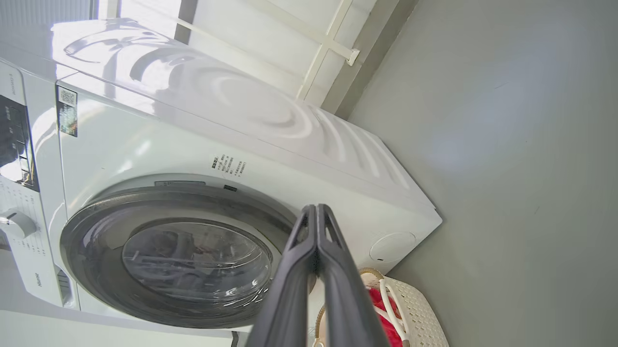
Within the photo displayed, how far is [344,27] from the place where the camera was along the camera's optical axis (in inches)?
47.16

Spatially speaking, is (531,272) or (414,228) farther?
(414,228)

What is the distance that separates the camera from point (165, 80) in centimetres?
43.4

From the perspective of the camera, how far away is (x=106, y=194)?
0.350 meters

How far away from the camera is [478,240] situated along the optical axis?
0.485 meters

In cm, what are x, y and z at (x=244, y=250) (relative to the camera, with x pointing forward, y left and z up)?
(51.3, 13.7, -12.7)

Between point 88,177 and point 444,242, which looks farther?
point 444,242

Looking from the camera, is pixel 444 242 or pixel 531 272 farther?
pixel 444 242

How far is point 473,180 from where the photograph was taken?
0.533 m

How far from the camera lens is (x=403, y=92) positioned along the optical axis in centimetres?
89.0

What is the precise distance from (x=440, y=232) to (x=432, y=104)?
0.410m

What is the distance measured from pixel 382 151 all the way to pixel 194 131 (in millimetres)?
611

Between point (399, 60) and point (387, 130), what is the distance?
1.058ft

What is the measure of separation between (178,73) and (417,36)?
0.892 metres

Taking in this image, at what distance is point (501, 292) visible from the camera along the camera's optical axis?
416 mm

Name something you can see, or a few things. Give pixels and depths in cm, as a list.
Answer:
- basket (415, 308): 45.8 cm
- washing machine (271, 144): 44.0 cm

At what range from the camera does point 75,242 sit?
1.239ft

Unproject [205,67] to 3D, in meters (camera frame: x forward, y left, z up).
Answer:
(0.577, 0.251, 0.309)
